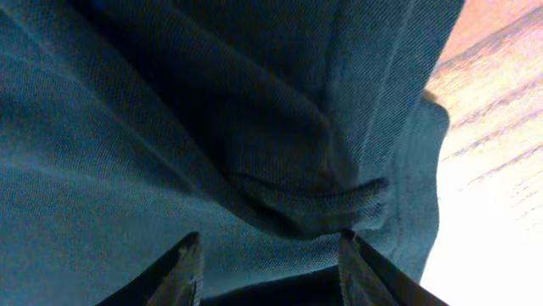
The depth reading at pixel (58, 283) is 5.4 inches.
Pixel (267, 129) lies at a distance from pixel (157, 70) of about 1.8 inches.
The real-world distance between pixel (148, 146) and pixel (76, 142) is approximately 1.1 inches.
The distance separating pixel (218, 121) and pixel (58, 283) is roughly 4.7 inches.
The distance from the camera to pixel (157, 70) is 3.8 inches.
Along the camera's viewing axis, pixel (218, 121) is 4.1 inches out.
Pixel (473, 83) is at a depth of 4.1 inches.
